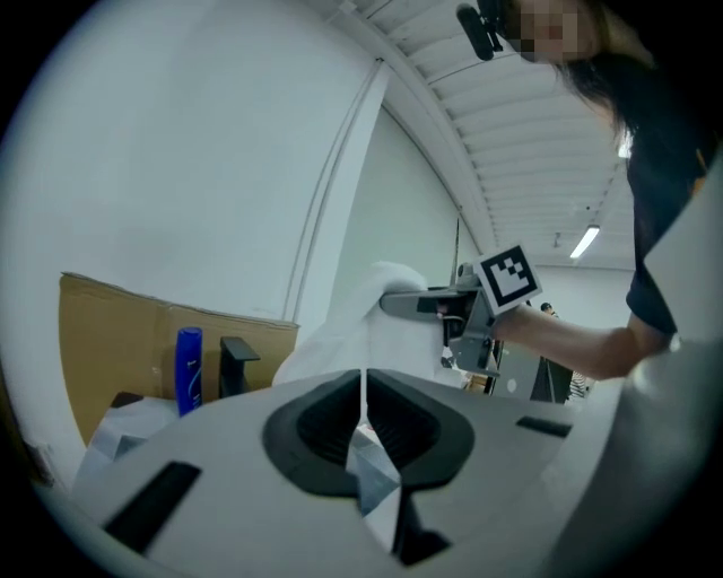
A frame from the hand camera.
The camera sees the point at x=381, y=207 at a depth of 92.4 cm.
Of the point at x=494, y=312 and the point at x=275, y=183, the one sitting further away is the point at x=275, y=183.
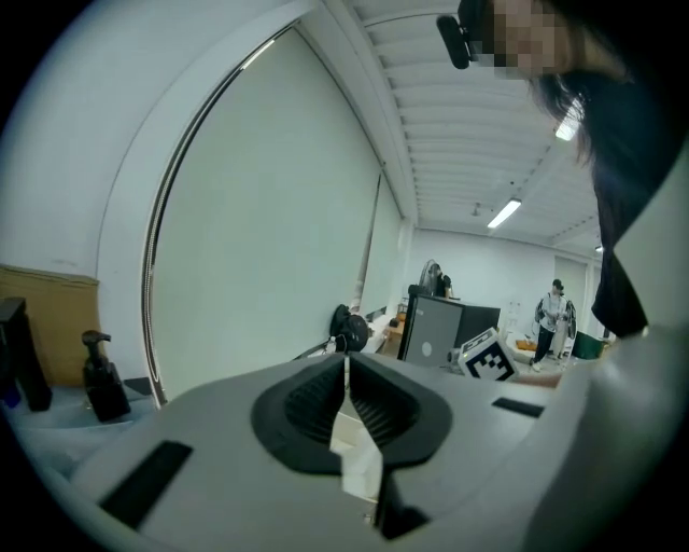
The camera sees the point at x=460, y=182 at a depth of 208.1 cm.
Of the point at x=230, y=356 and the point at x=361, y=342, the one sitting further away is the point at x=361, y=342.
